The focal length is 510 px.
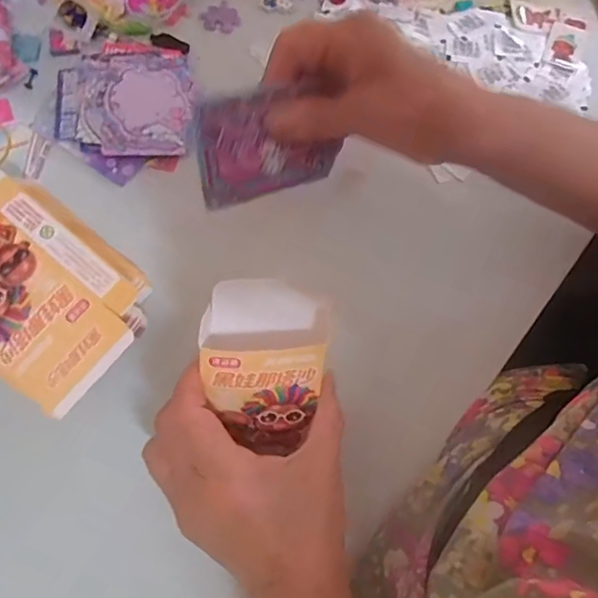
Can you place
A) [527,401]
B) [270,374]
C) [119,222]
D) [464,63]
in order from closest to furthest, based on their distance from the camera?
[270,374] → [527,401] → [119,222] → [464,63]

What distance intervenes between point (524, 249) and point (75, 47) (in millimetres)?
373

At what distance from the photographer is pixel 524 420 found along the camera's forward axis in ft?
0.997

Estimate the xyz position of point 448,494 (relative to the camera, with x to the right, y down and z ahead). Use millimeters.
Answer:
(83, 108, 281)

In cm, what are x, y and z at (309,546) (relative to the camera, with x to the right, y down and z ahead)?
(0.5, 11.9, 24.4)

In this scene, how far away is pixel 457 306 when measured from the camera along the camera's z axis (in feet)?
1.294

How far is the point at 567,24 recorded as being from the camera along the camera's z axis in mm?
418

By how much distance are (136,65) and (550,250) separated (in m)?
0.338

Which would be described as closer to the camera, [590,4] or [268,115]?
[268,115]

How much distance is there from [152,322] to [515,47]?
358mm

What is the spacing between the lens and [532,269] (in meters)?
0.370

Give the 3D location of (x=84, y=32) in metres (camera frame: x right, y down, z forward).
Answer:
(-0.168, -0.208, 0.397)

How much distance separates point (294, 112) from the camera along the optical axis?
0.275 metres

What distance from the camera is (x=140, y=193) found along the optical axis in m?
0.372

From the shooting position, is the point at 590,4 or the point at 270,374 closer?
the point at 270,374

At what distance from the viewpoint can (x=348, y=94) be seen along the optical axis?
26.3 cm

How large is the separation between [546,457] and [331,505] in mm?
111

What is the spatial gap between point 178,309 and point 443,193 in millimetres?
210

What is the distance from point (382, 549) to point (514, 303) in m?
0.202

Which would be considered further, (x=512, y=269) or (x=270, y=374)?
(x=512, y=269)

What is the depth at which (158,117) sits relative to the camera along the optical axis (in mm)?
379

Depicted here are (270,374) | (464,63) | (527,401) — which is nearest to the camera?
(270,374)

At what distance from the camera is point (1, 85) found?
1.255 feet
